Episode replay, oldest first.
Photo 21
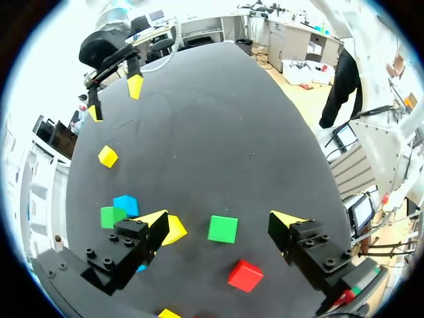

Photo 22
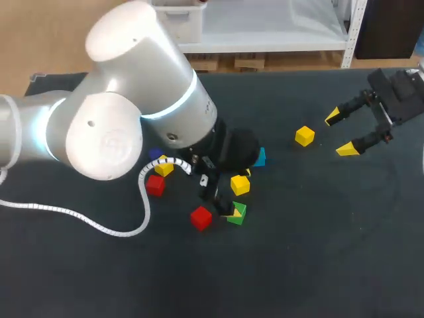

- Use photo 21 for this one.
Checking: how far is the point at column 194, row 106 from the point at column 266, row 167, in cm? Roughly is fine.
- 19 cm
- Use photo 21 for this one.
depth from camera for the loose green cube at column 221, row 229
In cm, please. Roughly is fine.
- 15 cm
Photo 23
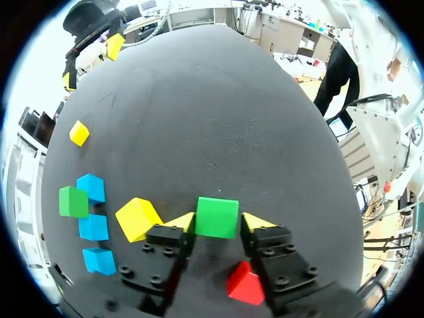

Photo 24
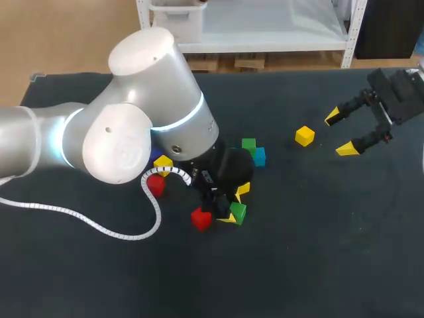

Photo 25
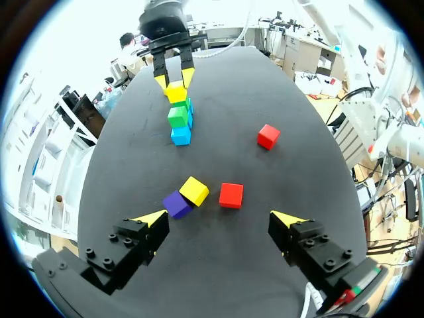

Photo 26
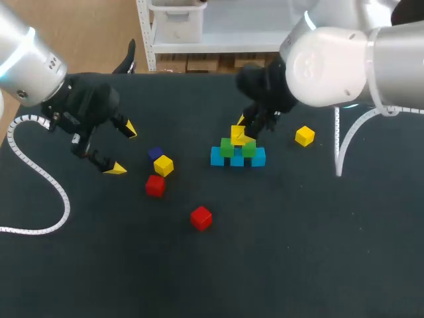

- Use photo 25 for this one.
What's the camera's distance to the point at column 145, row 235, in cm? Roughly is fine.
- 6 cm
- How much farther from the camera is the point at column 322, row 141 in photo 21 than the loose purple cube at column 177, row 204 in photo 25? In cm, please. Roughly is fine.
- 51 cm
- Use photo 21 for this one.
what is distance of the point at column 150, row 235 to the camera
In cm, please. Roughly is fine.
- 7 cm
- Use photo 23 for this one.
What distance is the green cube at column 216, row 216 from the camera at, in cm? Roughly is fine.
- 10 cm
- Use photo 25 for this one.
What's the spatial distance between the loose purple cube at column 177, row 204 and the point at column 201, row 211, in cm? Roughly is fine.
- 4 cm
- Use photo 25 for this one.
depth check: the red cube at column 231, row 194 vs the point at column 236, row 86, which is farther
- the point at column 236, row 86
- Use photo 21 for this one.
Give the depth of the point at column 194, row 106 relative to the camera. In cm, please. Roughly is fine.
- 27 cm
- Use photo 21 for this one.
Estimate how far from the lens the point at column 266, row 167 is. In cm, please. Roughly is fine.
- 20 cm
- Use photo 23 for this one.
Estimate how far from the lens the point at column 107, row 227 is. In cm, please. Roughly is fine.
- 12 cm
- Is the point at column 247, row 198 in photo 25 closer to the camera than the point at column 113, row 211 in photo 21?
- no
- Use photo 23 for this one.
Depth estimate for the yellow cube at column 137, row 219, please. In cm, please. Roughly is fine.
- 10 cm
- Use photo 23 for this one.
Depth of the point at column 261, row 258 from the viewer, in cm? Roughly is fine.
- 6 cm
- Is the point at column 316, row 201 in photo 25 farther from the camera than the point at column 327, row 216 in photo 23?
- yes
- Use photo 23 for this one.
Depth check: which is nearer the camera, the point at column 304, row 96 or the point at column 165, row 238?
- the point at column 165, row 238
